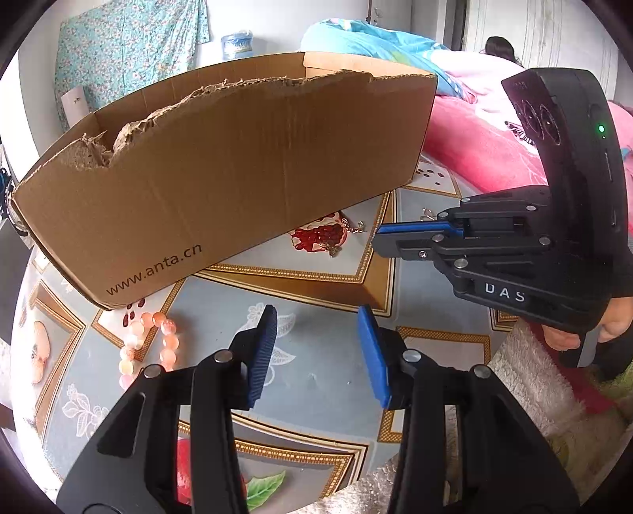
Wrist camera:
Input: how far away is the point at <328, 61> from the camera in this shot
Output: About 0.236 m.
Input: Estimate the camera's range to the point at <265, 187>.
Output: About 0.139 m.
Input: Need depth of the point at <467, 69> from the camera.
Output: About 0.381 m.
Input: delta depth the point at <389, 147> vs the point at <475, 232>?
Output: About 0.037 m.
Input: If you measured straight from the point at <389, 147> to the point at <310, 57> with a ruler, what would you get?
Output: About 0.212 m.
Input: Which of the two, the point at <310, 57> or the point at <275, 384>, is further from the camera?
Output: The point at <310, 57>.
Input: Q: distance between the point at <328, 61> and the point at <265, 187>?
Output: About 0.226 m.
